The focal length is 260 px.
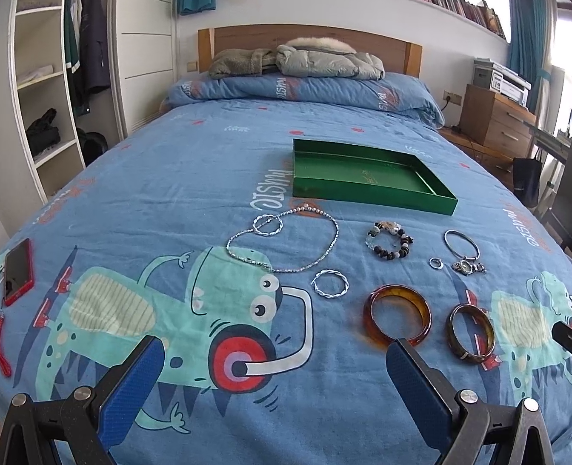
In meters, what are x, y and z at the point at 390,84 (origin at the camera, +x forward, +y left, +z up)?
(1.231, -0.590, 0.849)

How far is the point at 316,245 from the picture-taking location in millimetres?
329

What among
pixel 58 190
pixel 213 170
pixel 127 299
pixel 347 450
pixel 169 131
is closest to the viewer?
pixel 347 450

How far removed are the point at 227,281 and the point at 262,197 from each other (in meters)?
0.173

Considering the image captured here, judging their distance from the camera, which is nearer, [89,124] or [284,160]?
[284,160]

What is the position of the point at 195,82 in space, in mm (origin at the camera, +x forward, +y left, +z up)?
(1228, 488, 850)

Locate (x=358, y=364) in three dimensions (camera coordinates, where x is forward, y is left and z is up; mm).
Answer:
(209, -68, -118)

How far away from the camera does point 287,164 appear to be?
52.3 centimetres

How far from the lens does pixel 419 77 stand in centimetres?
150.7

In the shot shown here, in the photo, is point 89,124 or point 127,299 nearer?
point 127,299

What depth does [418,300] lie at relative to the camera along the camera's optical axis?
10.06 inches

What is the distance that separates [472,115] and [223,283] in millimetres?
2126

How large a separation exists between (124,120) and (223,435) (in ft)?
5.201

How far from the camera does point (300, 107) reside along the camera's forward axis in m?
1.112

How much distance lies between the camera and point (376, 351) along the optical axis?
21.9cm

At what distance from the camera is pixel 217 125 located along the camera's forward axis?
2.616 ft

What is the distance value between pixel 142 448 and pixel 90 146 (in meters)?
1.561

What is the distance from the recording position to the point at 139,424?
0.499 ft

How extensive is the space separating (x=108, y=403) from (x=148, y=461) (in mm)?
162

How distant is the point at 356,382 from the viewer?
19.5 cm

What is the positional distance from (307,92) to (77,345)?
137.9 cm

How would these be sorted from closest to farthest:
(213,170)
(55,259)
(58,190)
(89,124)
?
(55,259)
(213,170)
(58,190)
(89,124)

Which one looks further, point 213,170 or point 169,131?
point 169,131
